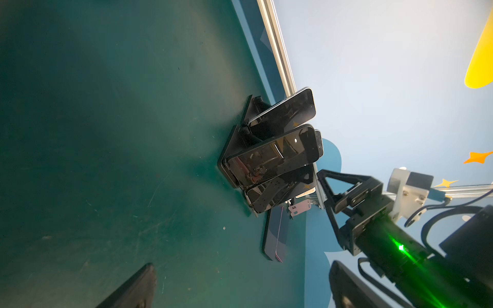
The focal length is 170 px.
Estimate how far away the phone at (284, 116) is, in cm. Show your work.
True size ≈ 13.9 cm
Opposite edges: (253, 134), (313, 100)
Apparent size = √((313 - 253)² + (134 - 100)²) = 69 px
Distance = focal length × true size / apparent size = 170 × 13.9 / 69 = 34.2 cm
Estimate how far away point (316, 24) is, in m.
0.439
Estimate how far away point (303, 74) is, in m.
0.528
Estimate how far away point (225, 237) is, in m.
0.291
